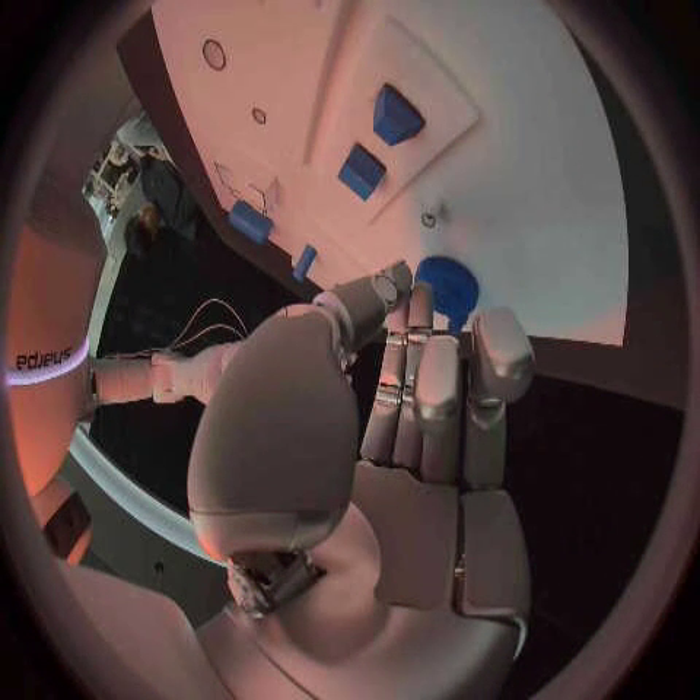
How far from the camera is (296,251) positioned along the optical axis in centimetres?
29.5

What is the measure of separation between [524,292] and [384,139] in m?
0.13

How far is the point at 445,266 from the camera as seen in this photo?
0.14 m

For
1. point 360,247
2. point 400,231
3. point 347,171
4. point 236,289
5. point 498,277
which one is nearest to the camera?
point 347,171

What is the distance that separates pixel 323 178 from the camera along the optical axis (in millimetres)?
135

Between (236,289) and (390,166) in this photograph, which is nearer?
(390,166)

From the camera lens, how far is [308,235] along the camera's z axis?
23.1 cm

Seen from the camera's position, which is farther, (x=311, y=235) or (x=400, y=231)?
(x=311, y=235)

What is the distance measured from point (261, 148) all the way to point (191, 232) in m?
1.33

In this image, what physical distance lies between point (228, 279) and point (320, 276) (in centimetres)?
100.7

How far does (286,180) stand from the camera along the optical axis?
0.16 metres

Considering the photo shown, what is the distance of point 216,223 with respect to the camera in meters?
0.41

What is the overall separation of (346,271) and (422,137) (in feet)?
0.63

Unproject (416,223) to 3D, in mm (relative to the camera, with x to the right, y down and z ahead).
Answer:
(48, -76, 133)

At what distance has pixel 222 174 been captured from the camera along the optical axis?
0.509 feet

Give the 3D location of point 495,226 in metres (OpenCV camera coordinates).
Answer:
(0.086, -0.060, 0.093)

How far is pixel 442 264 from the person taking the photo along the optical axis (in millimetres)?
144

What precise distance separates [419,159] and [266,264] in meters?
0.52

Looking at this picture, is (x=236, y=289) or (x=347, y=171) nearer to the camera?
(x=347, y=171)

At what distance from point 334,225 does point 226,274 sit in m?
1.14

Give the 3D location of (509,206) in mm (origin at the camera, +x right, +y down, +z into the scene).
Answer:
(85, -63, 76)

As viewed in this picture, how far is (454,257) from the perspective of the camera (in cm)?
13.8

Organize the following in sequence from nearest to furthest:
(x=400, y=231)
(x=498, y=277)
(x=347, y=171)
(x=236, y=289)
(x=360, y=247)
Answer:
1. (x=347, y=171)
2. (x=498, y=277)
3. (x=400, y=231)
4. (x=360, y=247)
5. (x=236, y=289)
